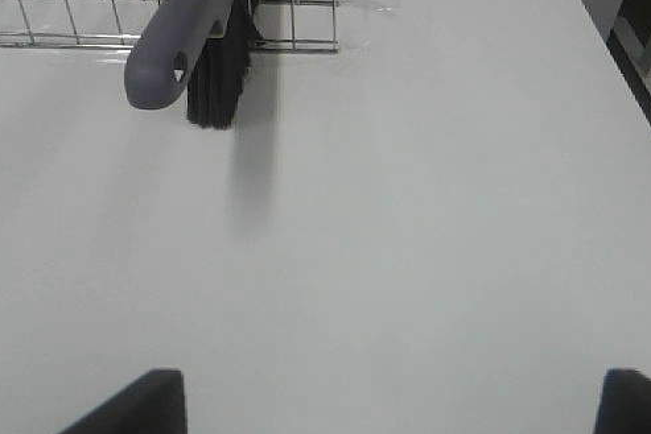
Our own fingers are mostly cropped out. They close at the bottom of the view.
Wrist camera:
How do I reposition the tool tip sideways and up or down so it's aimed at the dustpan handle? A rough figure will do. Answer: 11 centimeters left, 6 centimeters up
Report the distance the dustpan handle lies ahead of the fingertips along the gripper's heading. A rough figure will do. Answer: 32 centimeters
